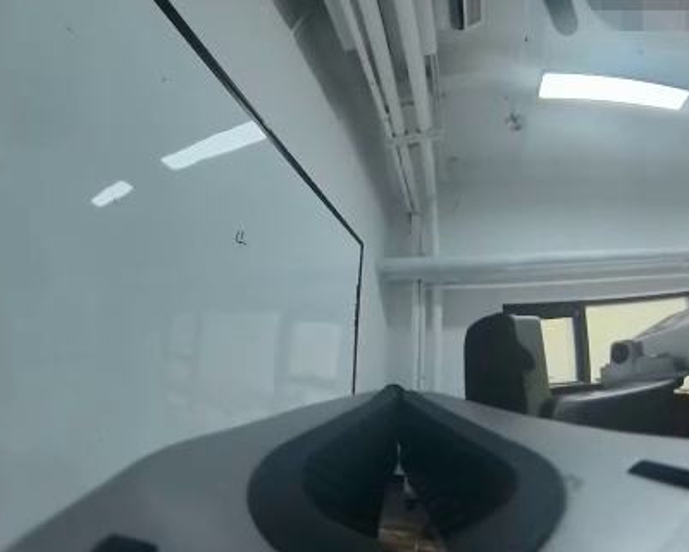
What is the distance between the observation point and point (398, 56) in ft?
3.827

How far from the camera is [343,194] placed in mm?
1631

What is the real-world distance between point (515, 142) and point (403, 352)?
2.404 metres

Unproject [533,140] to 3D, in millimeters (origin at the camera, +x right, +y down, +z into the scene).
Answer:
(1862, -1387, 1986)

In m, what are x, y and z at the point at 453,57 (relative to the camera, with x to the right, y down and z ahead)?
(0.757, -1.664, 1.472)

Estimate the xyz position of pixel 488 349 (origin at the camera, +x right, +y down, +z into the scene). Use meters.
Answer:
(0.073, 0.039, 0.118)

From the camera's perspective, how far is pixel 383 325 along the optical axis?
7.510 ft

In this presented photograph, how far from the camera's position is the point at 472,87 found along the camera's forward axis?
1.652 m

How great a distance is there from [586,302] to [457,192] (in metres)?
1.916

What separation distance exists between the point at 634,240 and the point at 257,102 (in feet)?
11.670

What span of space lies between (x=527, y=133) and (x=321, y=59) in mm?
2065

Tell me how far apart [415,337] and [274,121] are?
1.988 metres

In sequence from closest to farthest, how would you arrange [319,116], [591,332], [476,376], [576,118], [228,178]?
[476,376] → [228,178] → [319,116] → [576,118] → [591,332]

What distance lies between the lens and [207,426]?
1.180 feet

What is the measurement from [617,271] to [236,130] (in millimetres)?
3483

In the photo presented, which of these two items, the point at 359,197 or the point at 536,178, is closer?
the point at 359,197

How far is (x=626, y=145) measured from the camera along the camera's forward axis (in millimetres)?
1585

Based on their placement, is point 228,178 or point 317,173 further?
point 317,173

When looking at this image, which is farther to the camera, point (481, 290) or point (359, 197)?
point (481, 290)

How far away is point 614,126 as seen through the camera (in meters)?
1.478

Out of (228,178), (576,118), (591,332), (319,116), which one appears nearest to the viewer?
(228,178)

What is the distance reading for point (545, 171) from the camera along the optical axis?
2248mm

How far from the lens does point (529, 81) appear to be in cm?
145.2
